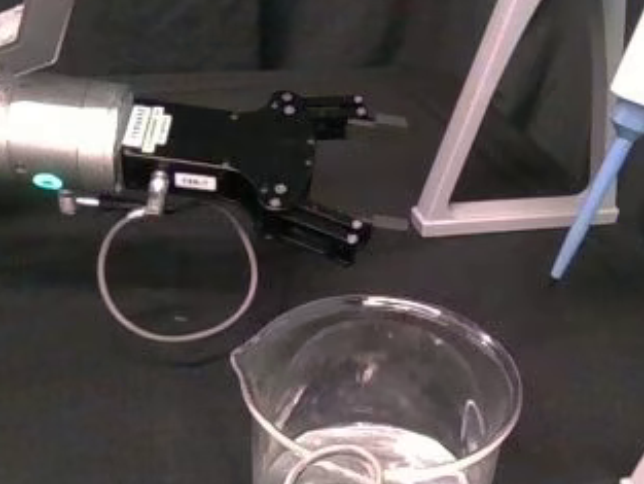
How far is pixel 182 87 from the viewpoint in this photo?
0.815 m

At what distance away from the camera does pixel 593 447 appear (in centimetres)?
41.0

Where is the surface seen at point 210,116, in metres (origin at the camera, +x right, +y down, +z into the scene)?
(-0.058, -0.066, 0.442)

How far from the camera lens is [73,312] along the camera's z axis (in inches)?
19.20

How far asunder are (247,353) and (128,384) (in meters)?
0.180

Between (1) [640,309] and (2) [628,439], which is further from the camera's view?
(1) [640,309]

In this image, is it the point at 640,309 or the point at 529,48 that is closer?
the point at 640,309

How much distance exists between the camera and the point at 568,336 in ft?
1.625

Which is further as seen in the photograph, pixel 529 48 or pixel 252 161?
pixel 529 48

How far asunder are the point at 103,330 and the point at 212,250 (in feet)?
0.349

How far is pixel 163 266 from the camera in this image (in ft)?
1.750

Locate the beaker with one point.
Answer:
(373, 415)

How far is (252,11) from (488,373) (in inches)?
24.67

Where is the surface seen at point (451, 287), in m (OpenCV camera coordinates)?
(0.086, 0.031, 0.535)

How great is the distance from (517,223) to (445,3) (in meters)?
0.358

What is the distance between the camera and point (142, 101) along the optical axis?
0.441 meters

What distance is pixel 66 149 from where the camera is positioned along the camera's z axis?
411 millimetres

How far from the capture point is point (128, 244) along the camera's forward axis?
553 mm
